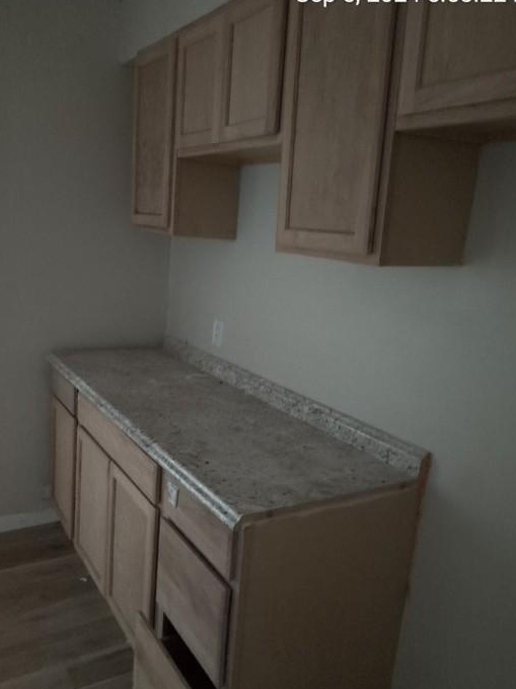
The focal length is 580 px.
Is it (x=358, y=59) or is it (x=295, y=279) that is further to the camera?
(x=295, y=279)

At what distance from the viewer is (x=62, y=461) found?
8.76 feet

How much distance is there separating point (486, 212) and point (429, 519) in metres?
0.84

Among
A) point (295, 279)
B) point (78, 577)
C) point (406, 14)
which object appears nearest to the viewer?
point (406, 14)

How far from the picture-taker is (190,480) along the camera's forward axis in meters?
1.50

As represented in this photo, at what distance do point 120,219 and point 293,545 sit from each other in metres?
2.00

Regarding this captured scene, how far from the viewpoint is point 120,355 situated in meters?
2.81

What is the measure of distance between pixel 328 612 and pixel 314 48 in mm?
1491

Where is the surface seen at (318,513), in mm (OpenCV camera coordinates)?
(151, 421, 1428)

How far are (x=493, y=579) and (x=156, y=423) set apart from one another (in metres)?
1.08

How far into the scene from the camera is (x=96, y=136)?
9.05 ft

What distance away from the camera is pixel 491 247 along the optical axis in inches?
56.2

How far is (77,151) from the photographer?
107 inches

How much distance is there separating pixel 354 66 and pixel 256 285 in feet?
3.33

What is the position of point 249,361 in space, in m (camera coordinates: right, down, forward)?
(-0.03, 0.07, 2.37)

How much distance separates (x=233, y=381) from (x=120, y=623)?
101cm

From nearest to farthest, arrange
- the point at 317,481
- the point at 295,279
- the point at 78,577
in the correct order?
the point at 317,481 < the point at 295,279 < the point at 78,577

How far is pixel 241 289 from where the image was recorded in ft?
7.92

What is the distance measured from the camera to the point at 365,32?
139 cm

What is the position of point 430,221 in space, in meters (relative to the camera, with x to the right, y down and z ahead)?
(0.43, -0.30, 1.44)

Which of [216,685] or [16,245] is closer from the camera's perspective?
[216,685]

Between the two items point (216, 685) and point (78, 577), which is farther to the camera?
point (78, 577)

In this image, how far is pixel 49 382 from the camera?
2.82 meters
